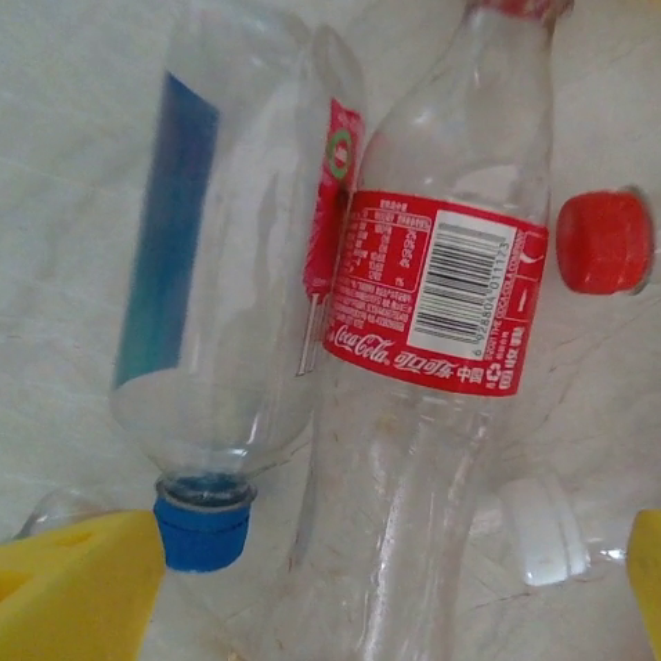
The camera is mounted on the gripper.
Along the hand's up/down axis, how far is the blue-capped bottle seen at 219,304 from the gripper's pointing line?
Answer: up: 1.4 cm
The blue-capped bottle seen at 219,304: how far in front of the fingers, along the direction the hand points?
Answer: around 6.9 cm
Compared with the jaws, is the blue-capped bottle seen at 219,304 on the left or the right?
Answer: left
